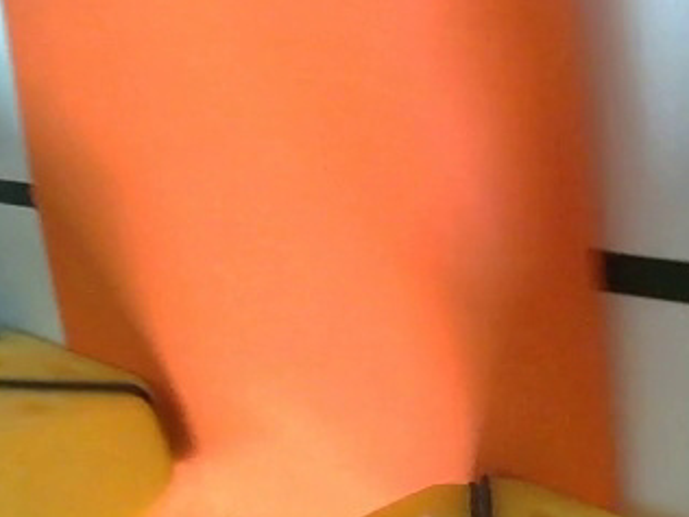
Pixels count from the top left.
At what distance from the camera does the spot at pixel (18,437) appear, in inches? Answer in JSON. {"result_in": 4.5}
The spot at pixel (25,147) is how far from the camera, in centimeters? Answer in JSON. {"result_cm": 13.6}
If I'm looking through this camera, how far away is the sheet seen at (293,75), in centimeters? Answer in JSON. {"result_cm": 9.3}
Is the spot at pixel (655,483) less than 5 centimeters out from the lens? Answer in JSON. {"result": false}
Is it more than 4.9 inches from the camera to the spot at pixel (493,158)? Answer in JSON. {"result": false}
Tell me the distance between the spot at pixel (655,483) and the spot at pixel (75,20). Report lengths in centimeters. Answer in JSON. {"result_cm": 9.1}
